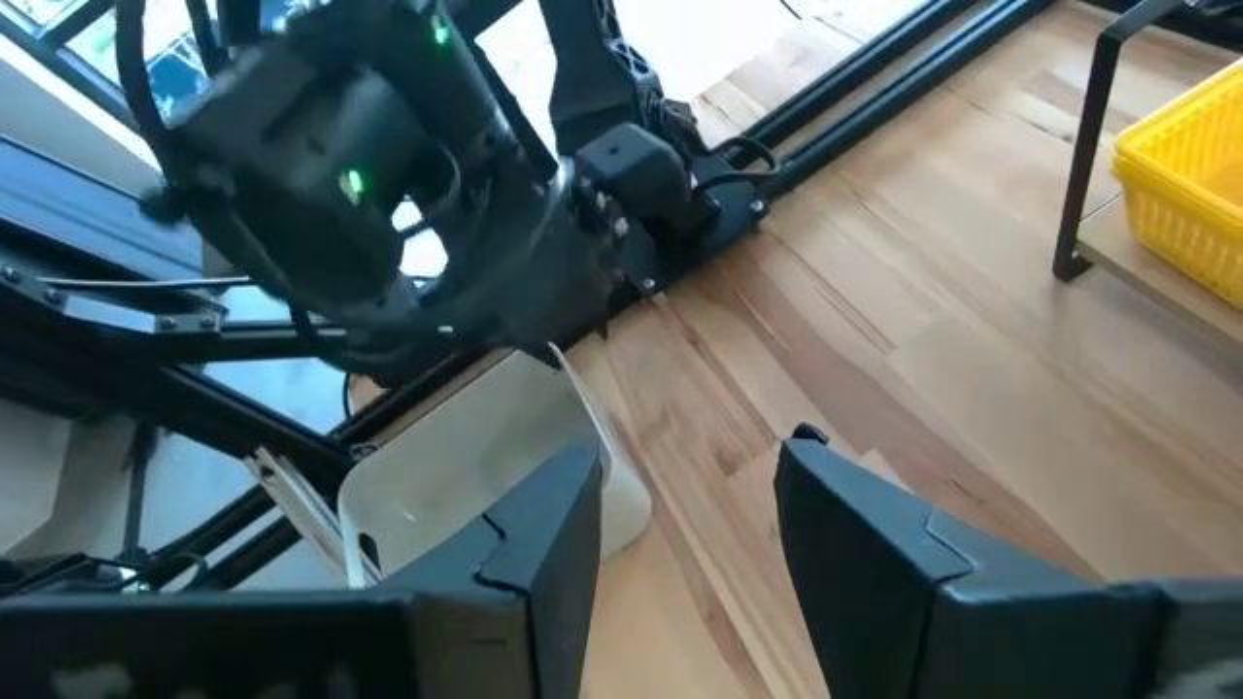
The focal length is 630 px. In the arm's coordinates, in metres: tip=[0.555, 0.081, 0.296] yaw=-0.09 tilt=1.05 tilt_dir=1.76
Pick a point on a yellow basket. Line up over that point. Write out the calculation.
Yellow basket: at (1179, 148)
Where the gripper would land: (902, 690)
Gap right in the picture ≈ 0.212 m
Gap up in the picture ≈ 0.244 m
Picture right, in the arm's axes = (cos(yaw), sin(yaw)) = (cos(-0.09), sin(-0.09)) = (0.996, -0.090)
Picture up, in the arm's axes = (-sin(yaw), cos(yaw)) = (0.090, 0.996)
Move = gap right × picture right + gap up × picture up = 0.212 × (0.996, -0.090) + 0.244 × (0.090, 0.996) = (0.233, 0.224) m
New position = tip + move = (0.555, 0.081) + (0.233, 0.224) = (0.788, 0.305) m
Length of the move = √(0.233² + 0.224²) = 0.323 m
Lined up before the move (within 0.02 m)? 0.323 ≥ 0.02, so no
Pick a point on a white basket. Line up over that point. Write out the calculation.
White basket: at (463, 455)
Where the gripper would land: (902, 690)
Gap right in the picture ≈ -0.287 m
Gap up in the picture ≈ 0.179 m
Picture right, in the arm's axes = (cos(yaw), sin(yaw)) = (cos(-0.09), sin(-0.09)) = (0.996, -0.090)
Picture up, in the arm's axes = (-sin(yaw), cos(yaw)) = (0.090, 0.996)
Move = gap right × picture right + gap up × picture up = -0.287 × (0.996, -0.090) + 0.179 × (0.090, 0.996) = (-0.270, 0.204) m
New position = tip + move = (0.555, 0.081) + (-0.270, 0.204) = (0.285, 0.285) m
Length of the move = √((-0.270)² + 0.204²) = 0.338 m
Lined up before the move (within 0.02 m)? 0.338 ≥ 0.02, so no
